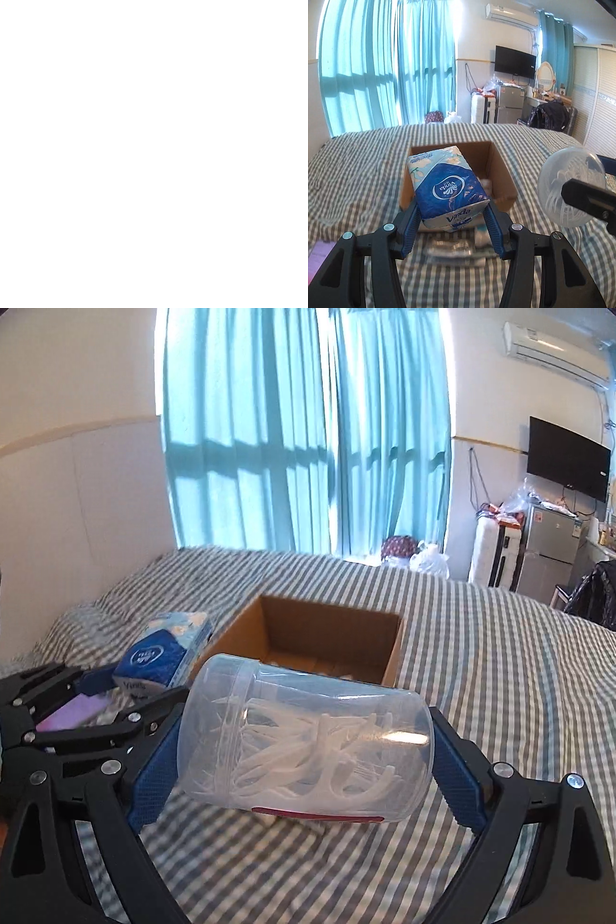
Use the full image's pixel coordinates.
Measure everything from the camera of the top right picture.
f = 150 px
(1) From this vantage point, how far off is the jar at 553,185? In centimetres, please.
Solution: around 9.1 cm
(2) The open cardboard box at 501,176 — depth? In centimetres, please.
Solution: around 32.6 cm
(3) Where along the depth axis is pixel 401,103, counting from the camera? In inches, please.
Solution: around 81.5 in
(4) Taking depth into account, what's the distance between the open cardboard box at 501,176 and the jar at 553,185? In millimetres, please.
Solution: around 237 mm
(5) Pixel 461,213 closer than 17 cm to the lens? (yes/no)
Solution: yes
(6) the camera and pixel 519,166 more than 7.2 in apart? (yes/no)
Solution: yes
